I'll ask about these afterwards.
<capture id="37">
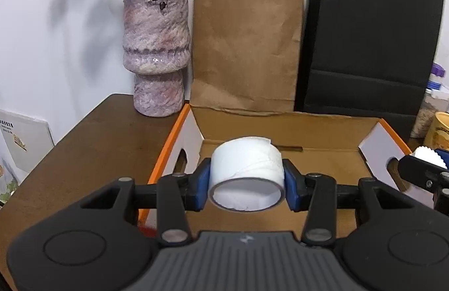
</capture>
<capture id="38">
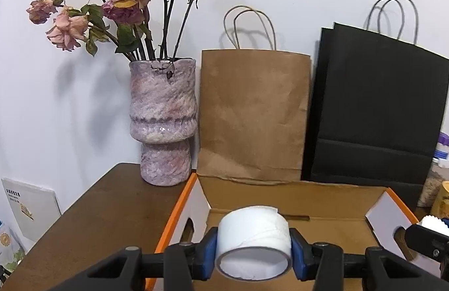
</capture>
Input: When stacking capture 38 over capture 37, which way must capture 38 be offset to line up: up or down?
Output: up
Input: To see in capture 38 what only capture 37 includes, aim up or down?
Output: down
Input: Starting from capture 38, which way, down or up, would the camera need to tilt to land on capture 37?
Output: down
